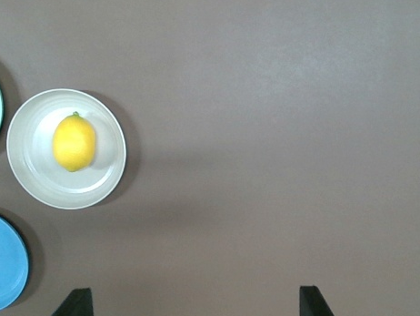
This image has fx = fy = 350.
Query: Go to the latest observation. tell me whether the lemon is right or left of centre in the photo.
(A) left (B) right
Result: A
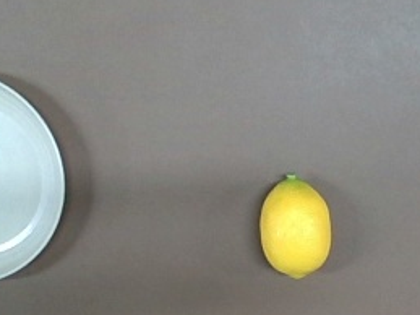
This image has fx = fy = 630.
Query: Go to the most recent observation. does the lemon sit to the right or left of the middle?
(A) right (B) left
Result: A
